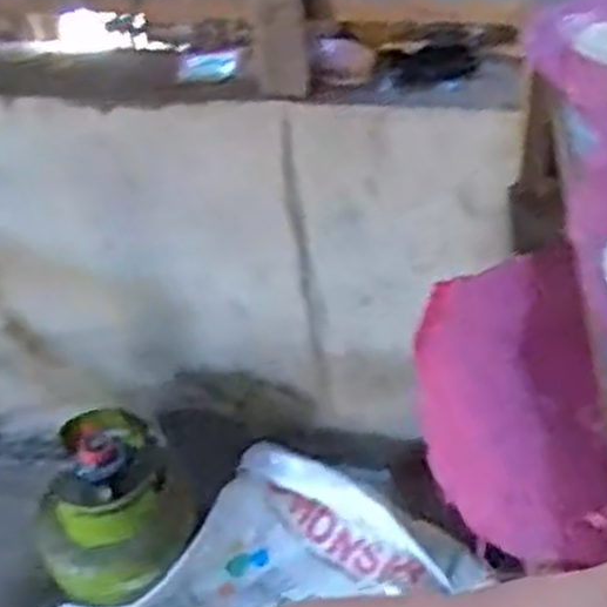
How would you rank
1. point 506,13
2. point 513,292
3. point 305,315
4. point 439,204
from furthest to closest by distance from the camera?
1. point 305,315
2. point 439,204
3. point 506,13
4. point 513,292

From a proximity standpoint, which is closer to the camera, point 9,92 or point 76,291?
point 9,92

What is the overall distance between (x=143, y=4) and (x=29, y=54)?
0.226 m

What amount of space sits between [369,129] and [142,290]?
47.0cm

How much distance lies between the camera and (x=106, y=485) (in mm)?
1399

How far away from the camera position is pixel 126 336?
1520 mm

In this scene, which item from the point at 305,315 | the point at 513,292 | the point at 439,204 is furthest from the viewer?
the point at 305,315

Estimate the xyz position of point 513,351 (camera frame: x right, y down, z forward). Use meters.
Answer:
(0.200, 0.046, 0.865)

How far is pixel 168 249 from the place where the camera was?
136.4cm

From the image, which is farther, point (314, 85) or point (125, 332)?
point (125, 332)

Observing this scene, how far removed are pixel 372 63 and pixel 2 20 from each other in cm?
49.8

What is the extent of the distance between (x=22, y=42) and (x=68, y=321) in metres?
0.450

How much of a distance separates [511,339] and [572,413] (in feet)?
0.343

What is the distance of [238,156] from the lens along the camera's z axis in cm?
122.2

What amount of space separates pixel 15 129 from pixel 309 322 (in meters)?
0.508

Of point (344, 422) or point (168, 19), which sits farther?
point (344, 422)

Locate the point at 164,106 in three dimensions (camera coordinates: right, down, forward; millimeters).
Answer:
(-175, -251, 1174)

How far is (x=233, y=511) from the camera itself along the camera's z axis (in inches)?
61.42

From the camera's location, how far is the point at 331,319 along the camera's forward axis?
4.646 ft

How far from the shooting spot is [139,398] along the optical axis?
64.78 inches

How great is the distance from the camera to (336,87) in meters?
1.144

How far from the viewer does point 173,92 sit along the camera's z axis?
1180mm

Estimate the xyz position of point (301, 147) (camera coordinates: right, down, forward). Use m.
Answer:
(-0.002, -0.205, 1.199)
